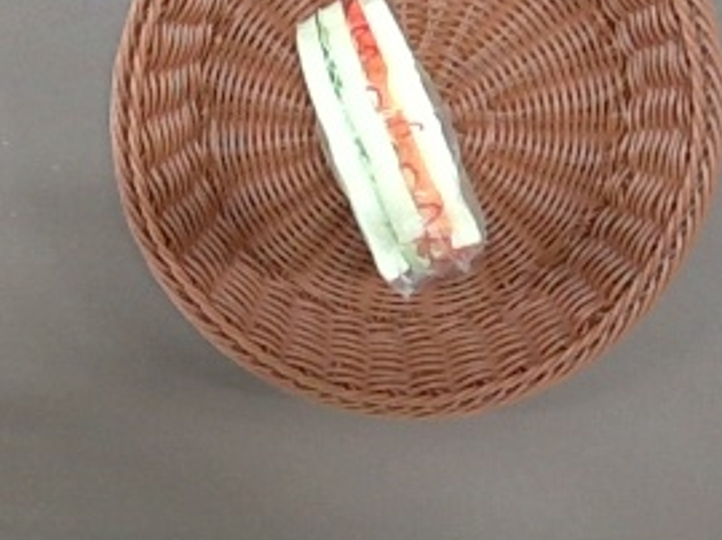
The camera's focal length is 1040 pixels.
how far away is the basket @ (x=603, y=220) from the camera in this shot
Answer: ~549 mm
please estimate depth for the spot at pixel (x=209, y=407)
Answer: ~597 mm
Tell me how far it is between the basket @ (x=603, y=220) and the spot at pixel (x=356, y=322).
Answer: ~141 mm
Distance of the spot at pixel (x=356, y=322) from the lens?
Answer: ~565 mm
